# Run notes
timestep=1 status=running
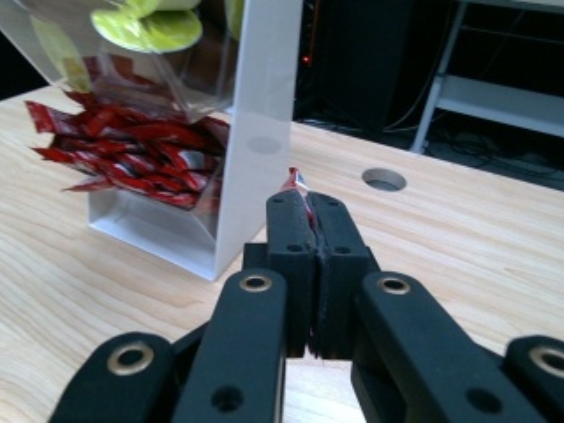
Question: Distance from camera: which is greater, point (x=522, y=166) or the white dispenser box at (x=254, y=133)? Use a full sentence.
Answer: Looking at point (x=522, y=166) and the white dispenser box at (x=254, y=133), the one further back is point (x=522, y=166).

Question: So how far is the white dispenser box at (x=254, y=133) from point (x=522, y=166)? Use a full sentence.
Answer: Measured in 3D, the distance from the white dispenser box at (x=254, y=133) to point (x=522, y=166) is 77.3 inches.

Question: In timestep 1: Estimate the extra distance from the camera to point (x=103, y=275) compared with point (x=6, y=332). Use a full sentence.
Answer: The depth gap between point (x=6, y=332) and the farther point (x=103, y=275) is 1.8 inches.

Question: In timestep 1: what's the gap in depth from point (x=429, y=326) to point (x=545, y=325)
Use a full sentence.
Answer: The front-to-back separation from point (x=429, y=326) back to point (x=545, y=325) is 8.8 inches.

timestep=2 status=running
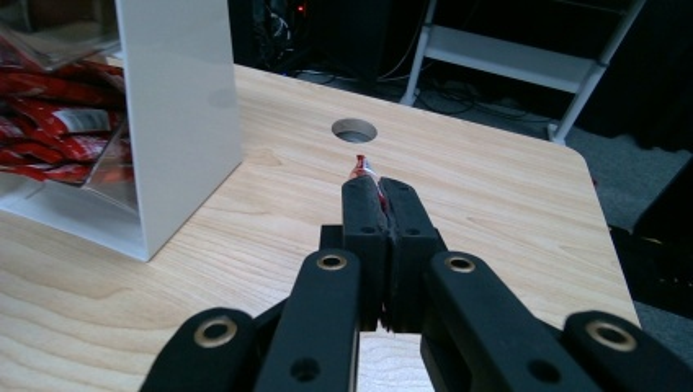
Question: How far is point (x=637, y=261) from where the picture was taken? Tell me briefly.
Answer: The camera sees point (x=637, y=261) at a depth of 44.1 inches.

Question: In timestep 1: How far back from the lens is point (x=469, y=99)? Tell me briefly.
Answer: The range from the camera to point (x=469, y=99) is 65.0 inches.

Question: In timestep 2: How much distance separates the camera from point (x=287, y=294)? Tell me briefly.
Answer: Point (x=287, y=294) sits 9.1 inches from the camera.

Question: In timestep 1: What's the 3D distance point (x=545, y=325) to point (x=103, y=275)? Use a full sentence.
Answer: Measured in 3D, the distance from point (x=545, y=325) to point (x=103, y=275) is 13.2 inches.

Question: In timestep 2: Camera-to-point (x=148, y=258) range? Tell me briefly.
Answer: Looking through the camera, point (x=148, y=258) is about 9.3 inches away.

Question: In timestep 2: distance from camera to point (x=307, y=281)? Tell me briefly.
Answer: The camera depth at point (x=307, y=281) is 2.6 inches.

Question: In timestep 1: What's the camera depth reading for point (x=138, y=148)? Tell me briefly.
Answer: Point (x=138, y=148) sits 10.0 inches from the camera.

